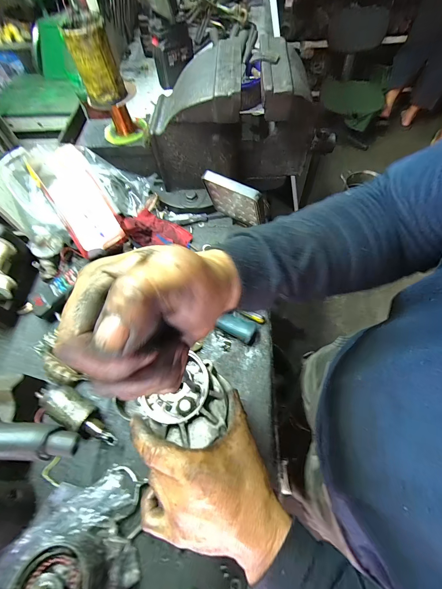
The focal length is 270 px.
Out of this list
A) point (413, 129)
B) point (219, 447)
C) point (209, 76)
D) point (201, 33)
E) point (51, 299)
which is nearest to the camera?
point (219, 447)

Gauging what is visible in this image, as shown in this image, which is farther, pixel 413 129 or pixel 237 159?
pixel 413 129

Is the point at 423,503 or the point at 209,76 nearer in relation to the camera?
the point at 423,503

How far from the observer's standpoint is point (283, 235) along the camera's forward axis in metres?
0.228

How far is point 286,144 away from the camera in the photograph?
0.570 m

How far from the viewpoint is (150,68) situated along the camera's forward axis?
928 millimetres

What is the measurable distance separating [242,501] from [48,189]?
62.5 centimetres

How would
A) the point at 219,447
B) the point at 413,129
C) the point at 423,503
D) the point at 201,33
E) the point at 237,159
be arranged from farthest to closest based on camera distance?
the point at 413,129, the point at 201,33, the point at 237,159, the point at 219,447, the point at 423,503

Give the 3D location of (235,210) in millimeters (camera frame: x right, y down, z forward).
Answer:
(26, -146, 461)

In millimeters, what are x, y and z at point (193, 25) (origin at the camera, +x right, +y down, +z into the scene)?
(-101, -972, 931)

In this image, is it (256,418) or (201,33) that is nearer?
(256,418)

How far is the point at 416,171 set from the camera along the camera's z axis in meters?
0.239

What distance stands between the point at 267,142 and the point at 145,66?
2.397 ft

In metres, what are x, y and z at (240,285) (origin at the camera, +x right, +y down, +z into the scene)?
(0.014, -0.007, 0.202)

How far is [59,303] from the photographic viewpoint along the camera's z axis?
53.8 cm

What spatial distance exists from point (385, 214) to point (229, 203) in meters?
0.260

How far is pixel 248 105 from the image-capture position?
0.798 metres

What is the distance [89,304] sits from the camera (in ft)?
0.421

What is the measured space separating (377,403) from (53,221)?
65.7 cm

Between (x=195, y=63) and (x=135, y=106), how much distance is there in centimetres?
44.9

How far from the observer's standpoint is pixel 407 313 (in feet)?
0.820

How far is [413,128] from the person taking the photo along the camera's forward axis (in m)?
1.978

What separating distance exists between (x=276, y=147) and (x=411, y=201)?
1.377ft
